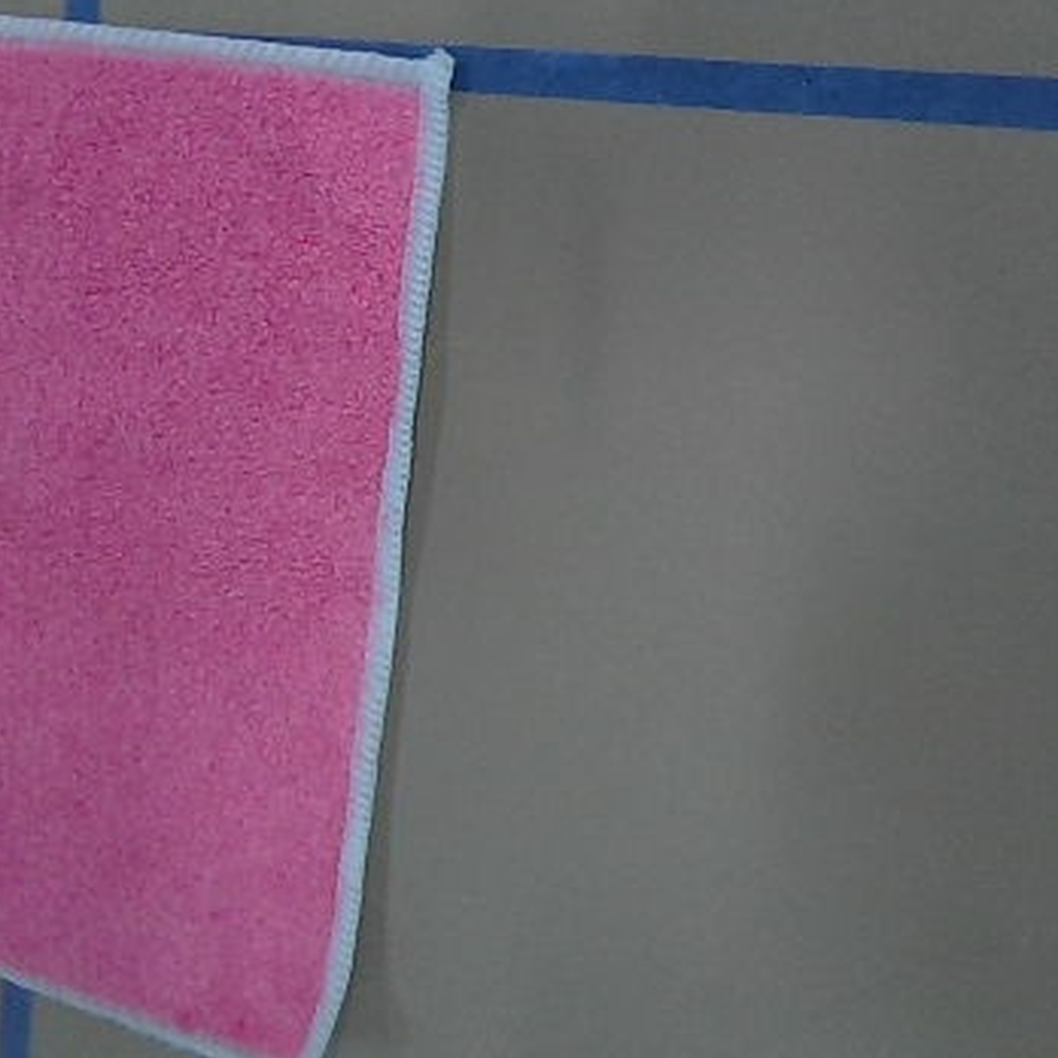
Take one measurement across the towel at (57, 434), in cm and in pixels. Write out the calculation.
Physical size ≈ 24.1 cm
Edges: (9, 977), (93, 29)
Apparent size = sqrt((93 - 9)^2 + (977 - 29)^2) = 952 px
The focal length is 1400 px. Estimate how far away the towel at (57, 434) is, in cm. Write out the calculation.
Depth = focal length * physical size / apparent size = 1400 * 24.1 / 952 = 35.4 cm
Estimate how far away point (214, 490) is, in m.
0.333
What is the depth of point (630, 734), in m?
0.306
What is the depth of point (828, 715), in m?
0.292
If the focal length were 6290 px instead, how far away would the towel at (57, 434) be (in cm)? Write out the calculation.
Depth = focal length * physical size / apparent size = 6290 * 24.1 / 952 = 159.2 cm
